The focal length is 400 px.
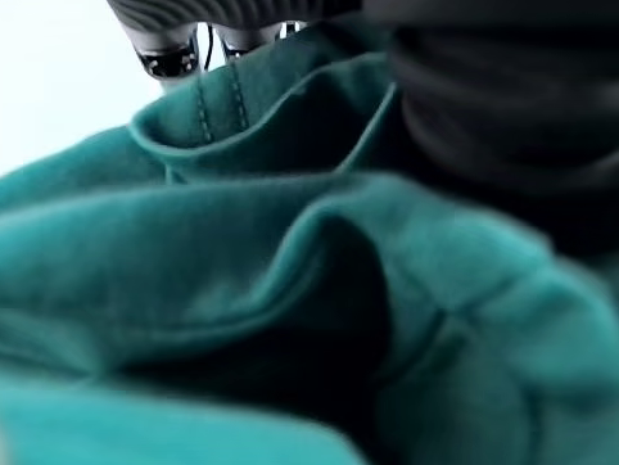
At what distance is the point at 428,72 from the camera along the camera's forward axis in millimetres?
57

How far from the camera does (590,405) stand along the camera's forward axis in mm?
66

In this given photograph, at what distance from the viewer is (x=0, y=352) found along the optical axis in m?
0.081

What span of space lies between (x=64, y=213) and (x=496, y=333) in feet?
0.287

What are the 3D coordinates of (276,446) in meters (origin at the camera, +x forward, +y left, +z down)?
(0.066, 0.005, 0.035)

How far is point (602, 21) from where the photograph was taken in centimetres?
4.2

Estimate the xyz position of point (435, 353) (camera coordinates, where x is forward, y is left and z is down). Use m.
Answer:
(0.076, -0.024, 0.023)

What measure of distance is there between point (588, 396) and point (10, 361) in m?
0.107

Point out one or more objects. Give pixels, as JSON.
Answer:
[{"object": "cloth", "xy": [265, 284]}]

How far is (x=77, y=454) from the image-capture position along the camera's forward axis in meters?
0.067

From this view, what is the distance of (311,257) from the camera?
7.7cm

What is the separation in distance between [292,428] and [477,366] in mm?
35

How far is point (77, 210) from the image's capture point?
82 mm

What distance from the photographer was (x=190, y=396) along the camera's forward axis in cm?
7.9

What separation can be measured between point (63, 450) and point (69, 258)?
0.035m
